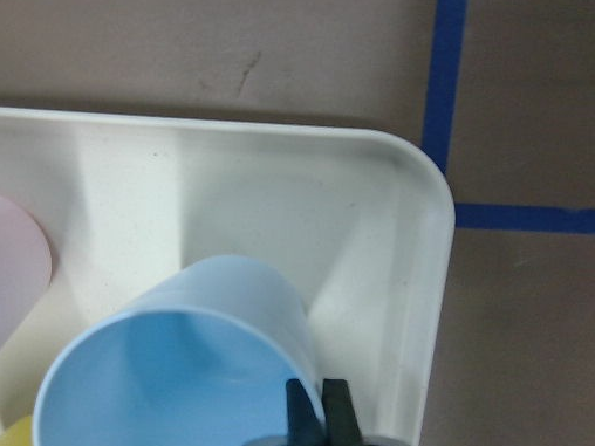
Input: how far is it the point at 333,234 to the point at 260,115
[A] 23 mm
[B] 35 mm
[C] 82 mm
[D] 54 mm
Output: [D]
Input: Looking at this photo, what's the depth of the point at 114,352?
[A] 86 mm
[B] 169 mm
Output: [B]
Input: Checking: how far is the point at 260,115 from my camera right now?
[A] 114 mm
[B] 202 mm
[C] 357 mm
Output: [B]
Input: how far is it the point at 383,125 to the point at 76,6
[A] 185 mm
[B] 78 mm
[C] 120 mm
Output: [C]
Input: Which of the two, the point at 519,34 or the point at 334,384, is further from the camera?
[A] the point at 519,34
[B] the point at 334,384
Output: [A]
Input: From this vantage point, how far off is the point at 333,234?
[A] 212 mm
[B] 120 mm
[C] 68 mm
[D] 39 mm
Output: [A]
